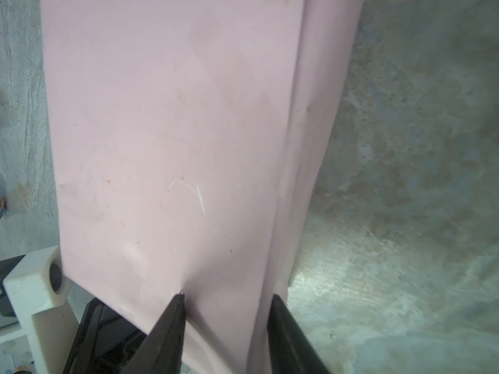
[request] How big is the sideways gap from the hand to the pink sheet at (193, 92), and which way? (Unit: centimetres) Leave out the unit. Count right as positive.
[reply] -1.4
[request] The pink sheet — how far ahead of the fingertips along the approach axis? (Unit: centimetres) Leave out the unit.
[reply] 2.0
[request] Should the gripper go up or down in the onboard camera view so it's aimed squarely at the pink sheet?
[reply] up
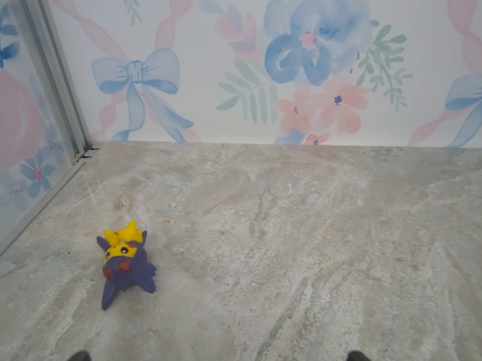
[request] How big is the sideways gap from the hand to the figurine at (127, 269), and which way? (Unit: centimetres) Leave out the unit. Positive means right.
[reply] -7.4
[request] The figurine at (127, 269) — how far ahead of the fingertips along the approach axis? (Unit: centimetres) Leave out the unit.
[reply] 10.1
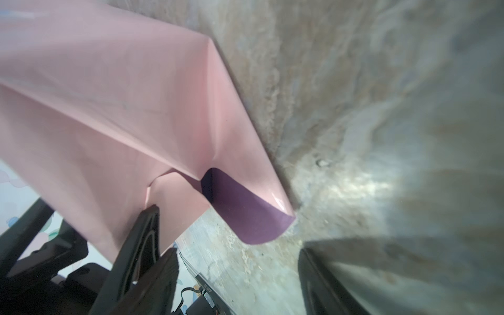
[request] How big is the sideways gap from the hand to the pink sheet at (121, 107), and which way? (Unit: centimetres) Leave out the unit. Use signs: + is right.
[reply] -5.0
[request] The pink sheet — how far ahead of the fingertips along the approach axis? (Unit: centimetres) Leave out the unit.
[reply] 1.2
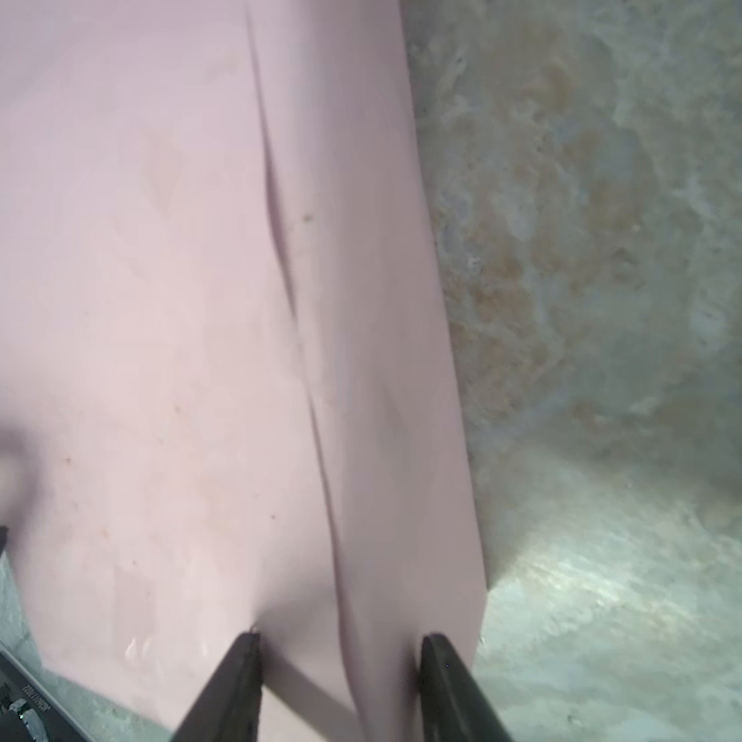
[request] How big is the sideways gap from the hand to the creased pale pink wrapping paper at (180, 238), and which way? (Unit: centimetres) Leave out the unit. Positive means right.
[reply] -3.0
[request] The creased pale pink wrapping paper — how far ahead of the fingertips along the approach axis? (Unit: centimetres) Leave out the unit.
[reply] 2.1
